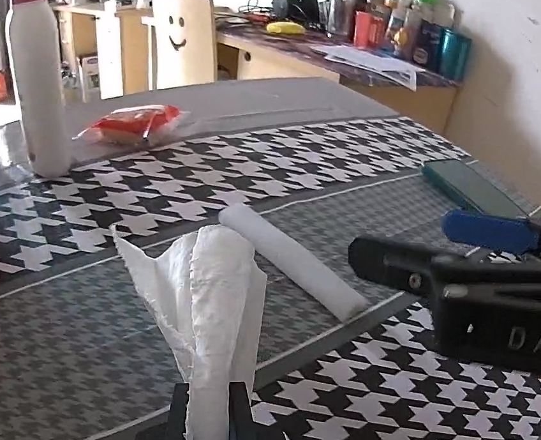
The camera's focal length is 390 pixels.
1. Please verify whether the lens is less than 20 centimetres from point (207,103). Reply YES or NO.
NO
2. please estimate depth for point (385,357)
Along the camera's viewing axis, point (385,357) is 19.0 centimetres out.
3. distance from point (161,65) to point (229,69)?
In the real scene, point (161,65) and point (229,69) are separated by 32.4 centimetres, point to point.
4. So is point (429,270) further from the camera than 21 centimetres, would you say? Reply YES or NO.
NO
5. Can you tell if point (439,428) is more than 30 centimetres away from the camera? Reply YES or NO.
NO
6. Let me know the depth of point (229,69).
From the viewpoint of this photo, point (229,69) is 105.5 centimetres away.
